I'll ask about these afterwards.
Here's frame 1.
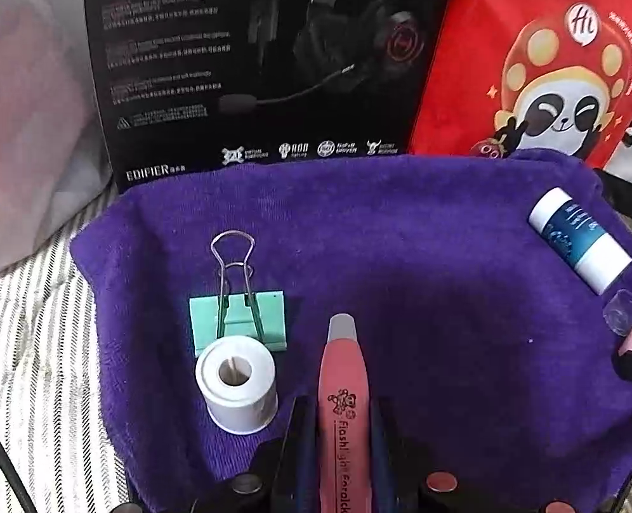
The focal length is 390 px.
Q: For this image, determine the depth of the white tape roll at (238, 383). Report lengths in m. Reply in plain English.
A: The depth is 0.138 m.
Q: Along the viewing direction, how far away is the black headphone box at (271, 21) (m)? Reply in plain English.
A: Approximately 0.187 m.
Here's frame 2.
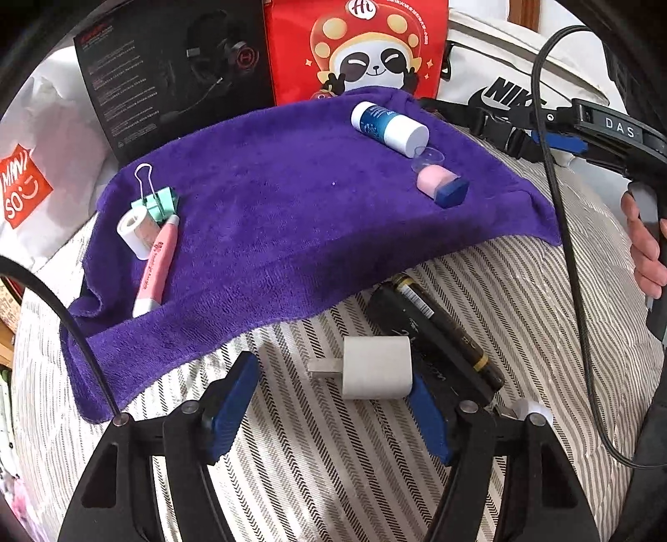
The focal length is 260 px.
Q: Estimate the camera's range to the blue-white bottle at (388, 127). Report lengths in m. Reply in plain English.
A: Close to 0.193 m.
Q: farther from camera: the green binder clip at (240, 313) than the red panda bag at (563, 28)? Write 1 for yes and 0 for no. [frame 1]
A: 0
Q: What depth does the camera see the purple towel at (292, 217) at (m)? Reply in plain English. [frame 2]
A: Approximately 0.169 m.
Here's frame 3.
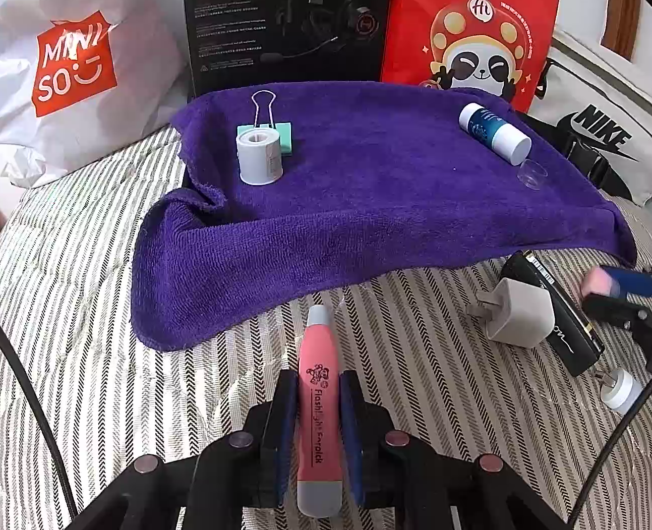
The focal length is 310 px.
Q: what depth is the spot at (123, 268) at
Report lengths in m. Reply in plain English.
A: Looks like 0.158 m.
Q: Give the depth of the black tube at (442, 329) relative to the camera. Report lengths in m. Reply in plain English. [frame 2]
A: That's 0.112 m.
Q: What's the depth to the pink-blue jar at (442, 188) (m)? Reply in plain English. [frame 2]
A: Depth: 0.163 m.
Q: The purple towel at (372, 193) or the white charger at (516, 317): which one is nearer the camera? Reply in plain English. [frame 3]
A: The white charger is closer to the camera.
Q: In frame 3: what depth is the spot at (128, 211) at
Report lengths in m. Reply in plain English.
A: About 0.192 m from the camera.
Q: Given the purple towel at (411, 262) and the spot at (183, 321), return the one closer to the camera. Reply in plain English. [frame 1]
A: It looks like the spot at (183, 321) is nearer.
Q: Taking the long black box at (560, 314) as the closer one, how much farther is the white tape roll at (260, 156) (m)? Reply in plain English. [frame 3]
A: The white tape roll at (260, 156) is 0.052 m farther back.
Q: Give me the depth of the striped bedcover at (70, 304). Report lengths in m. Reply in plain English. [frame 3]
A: 0.139 m, roughly.
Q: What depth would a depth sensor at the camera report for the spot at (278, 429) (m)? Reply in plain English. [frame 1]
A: Roughly 0.146 m from the viewpoint.
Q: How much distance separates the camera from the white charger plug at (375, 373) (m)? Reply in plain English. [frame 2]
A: Depth: 0.096 m.
